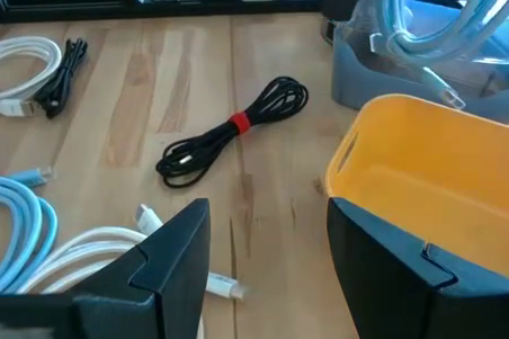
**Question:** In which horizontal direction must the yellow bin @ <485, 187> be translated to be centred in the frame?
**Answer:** Left

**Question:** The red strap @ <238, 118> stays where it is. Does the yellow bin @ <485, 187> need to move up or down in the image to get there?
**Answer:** Up

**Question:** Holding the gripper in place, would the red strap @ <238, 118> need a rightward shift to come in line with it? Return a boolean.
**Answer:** True

